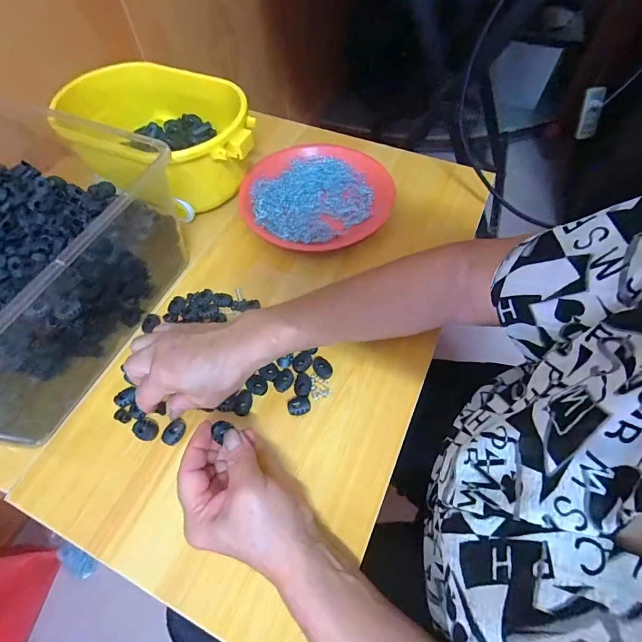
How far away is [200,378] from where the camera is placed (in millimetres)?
297

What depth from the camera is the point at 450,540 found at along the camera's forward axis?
0.253 m

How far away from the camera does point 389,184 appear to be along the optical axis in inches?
19.09

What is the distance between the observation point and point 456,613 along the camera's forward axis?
0.235 meters

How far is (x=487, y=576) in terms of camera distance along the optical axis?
21.9 centimetres

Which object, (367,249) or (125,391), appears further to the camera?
(367,249)

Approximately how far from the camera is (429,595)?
1.027 feet

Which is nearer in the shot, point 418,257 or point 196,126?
point 418,257

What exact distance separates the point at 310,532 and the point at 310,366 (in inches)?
6.02

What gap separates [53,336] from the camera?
32.0cm

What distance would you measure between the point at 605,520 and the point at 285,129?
0.627 meters

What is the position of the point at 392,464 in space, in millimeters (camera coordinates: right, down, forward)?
(63, 127, 330)

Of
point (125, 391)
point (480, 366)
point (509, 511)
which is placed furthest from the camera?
point (480, 366)

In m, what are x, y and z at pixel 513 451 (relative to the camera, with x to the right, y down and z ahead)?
(0.127, 0.086, 0.246)

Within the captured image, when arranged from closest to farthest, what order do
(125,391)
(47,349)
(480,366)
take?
(47,349)
(125,391)
(480,366)

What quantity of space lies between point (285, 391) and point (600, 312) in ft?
0.846

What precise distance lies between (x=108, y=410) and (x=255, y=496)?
0.194 meters

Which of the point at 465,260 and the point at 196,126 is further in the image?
the point at 196,126

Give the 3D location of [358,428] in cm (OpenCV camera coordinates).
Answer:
(3.4, 9.9, 34.2)

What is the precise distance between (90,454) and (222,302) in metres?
0.190

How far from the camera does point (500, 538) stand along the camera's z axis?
0.227 m

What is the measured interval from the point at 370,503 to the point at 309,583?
0.294 feet

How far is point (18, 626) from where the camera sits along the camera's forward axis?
0.637 meters
